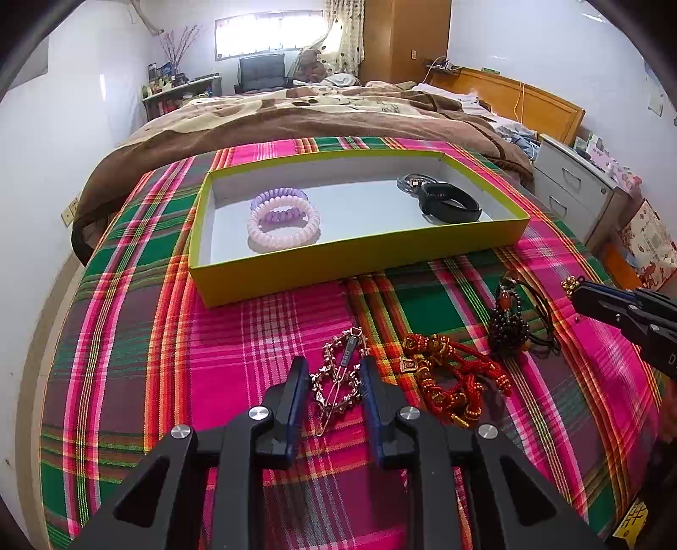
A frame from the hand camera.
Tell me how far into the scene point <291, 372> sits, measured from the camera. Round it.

approx. 10 centimetres

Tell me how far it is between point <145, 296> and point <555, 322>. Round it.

approx. 32 centimetres

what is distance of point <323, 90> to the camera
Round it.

approx. 109 centimetres

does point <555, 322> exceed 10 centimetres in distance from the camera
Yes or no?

yes

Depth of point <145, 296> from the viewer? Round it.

approx. 15 centimetres

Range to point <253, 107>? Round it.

approx. 78 centimetres

